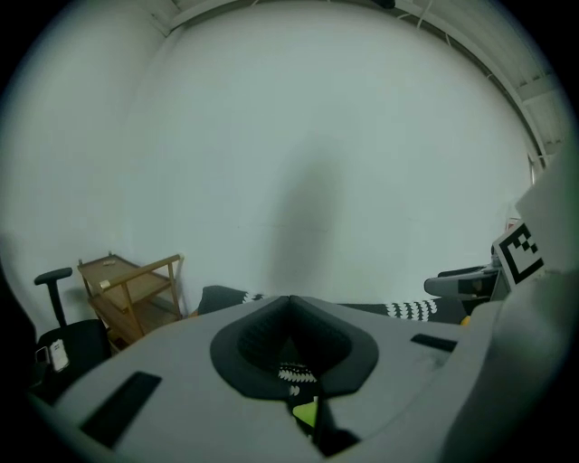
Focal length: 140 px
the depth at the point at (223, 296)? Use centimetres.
about 50.5 centimetres
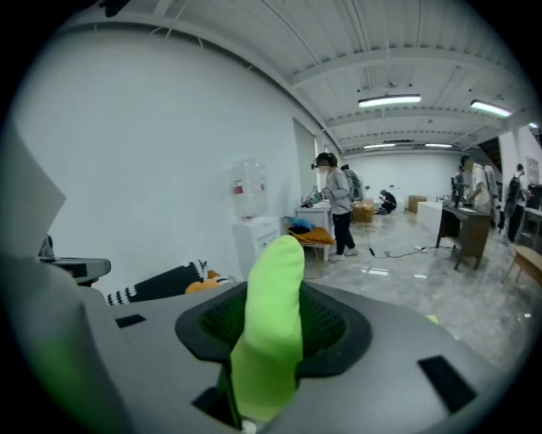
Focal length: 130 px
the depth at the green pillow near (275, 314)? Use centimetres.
about 9.0 centimetres
